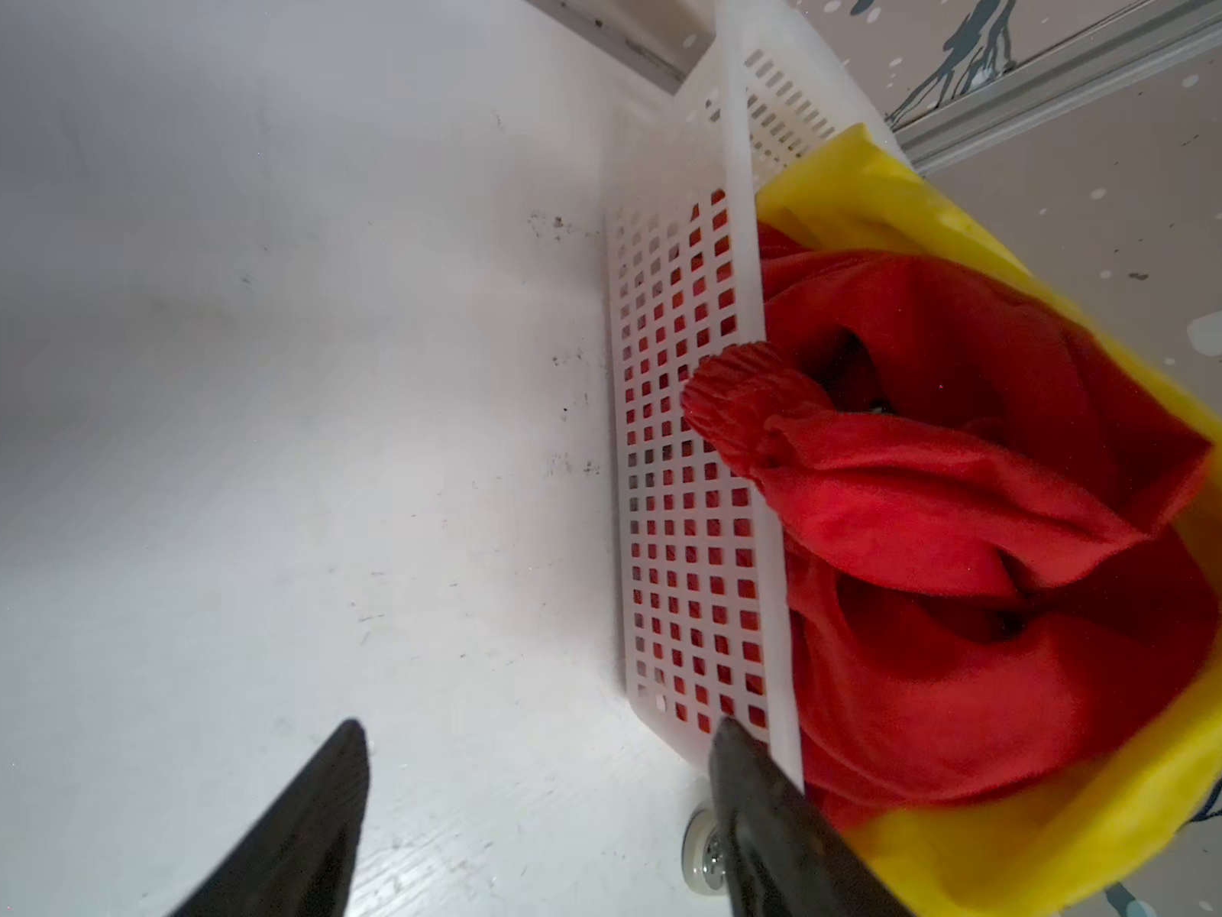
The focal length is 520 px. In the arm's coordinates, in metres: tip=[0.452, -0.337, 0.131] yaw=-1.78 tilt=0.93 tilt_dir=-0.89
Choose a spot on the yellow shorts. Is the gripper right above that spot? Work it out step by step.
Yellow shorts: pixel (1044, 841)
Where the gripper would land: (319, 659)
Gap right in the picture: about 0.119 m
Gap up in the picture: about -0.032 m
Picture right, in the arm's axes = (cos(yaw), sin(yaw)) = (cos(-1.78), sin(-1.78)) = (-0.208, -0.978)
Picture up, in the arm's axes = (-sin(yaw), cos(yaw)) = (0.978, -0.208)
Move = gap right * picture right + gap up * picture up = 0.119 * (-0.208, -0.978) + (-0.032) * (0.978, -0.208) = (-0.056, -0.110) m
New position = tip + move = (0.452, -0.337) + (-0.056, -0.110) = (0.396, -0.447) m
Length of the move = sqrt((-0.056)^2 + (-0.110)^2) = 0.123 m
Lined up (within 0.02 m)? 0.123 >= 0.02, so no
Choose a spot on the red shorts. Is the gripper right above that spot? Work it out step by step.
Red shorts: pixel (956, 516)
Where the gripper would land: (319, 659)
Gap right in the picture: about 0.086 m
Gap up in the picture: about 0.040 m
Picture right, in the arm's axes = (cos(yaw), sin(yaw)) = (cos(-1.78), sin(-1.78)) = (-0.208, -0.978)
Picture up, in the arm's axes = (-sin(yaw), cos(yaw)) = (0.978, -0.208)
Move = gap right * picture right + gap up * picture up = 0.086 * (-0.208, -0.978) + 0.040 * (0.978, -0.208) = (0.021, -0.092) m
New position = tip + move = (0.452, -0.337) + (0.021, -0.092) = (0.473, -0.429) m
Length of the move = sqrt(0.021^2 + (-0.092)^2) = 0.094 m
Lined up (within 0.02 m)? 0.094 >= 0.02, so no
